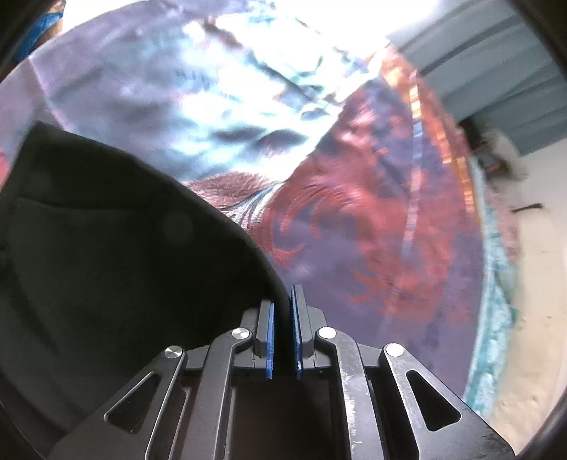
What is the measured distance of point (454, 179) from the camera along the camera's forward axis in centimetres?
52.3

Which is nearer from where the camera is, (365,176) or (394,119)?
(365,176)

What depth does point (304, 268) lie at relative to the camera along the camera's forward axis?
180 millimetres

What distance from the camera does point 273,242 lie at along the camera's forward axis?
17.1 centimetres

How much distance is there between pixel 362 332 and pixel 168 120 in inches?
10.61

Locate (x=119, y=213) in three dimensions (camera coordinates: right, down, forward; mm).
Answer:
(-107, -14, 117)

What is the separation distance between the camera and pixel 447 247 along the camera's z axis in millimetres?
364

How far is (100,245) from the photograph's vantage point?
105 mm

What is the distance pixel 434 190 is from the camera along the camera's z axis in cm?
38.2

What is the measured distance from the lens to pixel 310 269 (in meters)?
0.18

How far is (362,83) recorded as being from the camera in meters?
0.34

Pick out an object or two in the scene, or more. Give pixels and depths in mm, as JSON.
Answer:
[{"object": "patterned bedspread", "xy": [354, 230], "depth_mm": 219}, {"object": "black pants", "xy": [106, 254], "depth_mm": 106}]

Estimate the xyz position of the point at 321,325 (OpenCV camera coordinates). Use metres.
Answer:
(0.017, 0.038, 0.085)

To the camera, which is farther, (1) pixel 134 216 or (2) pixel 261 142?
(2) pixel 261 142

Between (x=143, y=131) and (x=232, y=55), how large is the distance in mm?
159

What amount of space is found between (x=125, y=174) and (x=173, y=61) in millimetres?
151

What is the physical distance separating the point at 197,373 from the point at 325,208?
0.18 metres

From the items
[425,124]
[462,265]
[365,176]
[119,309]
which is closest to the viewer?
[119,309]
